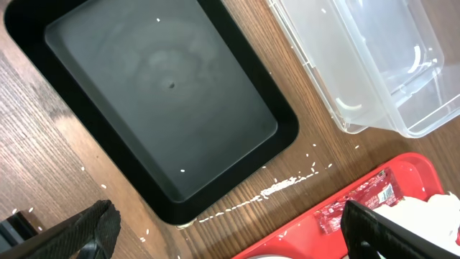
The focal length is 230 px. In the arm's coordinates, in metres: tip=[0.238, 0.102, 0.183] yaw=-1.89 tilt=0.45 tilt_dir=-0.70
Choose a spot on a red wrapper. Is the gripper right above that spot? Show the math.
Red wrapper: pixel (377, 193)
Where the gripper would land: (201, 150)
Gap right in the image ≈ 0.247 m
Gap up in the image ≈ -0.064 m
Image right, in the arm's axes = (cos(yaw), sin(yaw)) = (cos(-1.89), sin(-1.89)) = (-0.314, -0.949)
Image up, in the arm's axes = (-sin(yaw), cos(yaw)) = (0.949, -0.314)
Move = gap right × image right + gap up × image up = 0.247 × (-0.314, -0.949) + (-0.064) × (0.949, -0.314) = (-0.138, -0.214) m
Goal = tip + move = (0.238, 0.102) + (-0.138, -0.214) = (0.100, -0.112) m
Distance to move = √((-0.138)² + (-0.214)²) = 0.255 m
Lined up (within 0.02 m)? 0.255 ≥ 0.02, so no
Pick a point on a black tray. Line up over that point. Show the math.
Black tray: pixel (149, 63)
Where the gripper would land: (201, 150)
Gap right in the image ≈ -0.062 m
Gap up in the image ≈ 0.104 m
Image right, in the arm's axes = (cos(yaw), sin(yaw)) = (cos(-1.89), sin(-1.89)) = (-0.314, -0.949)
Image up, in the arm's axes = (-sin(yaw), cos(yaw)) = (0.949, -0.314)
Move = gap right × image right + gap up × image up = -0.062 × (-0.314, -0.949) + 0.104 × (0.949, -0.314) = (0.118, 0.026) m
Goal = tip + move = (0.238, 0.102) + (0.118, 0.026) = (0.356, 0.128) m
Distance to move = √(0.118² + 0.026²) = 0.121 m
Lined up already (within 0.02 m)? 0.121 ≥ 0.02, so no
